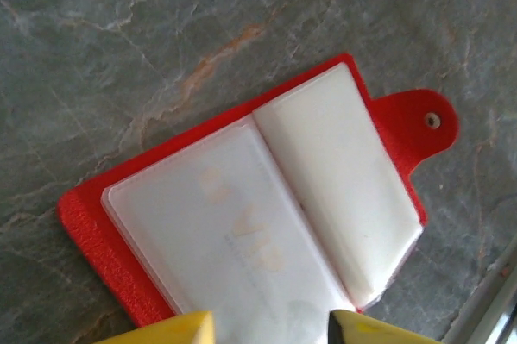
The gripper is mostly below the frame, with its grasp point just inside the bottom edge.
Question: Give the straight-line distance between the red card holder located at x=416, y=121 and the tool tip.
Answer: 13.9 centimeters.

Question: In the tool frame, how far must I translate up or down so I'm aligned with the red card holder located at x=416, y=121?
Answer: 3.4 centimeters up.

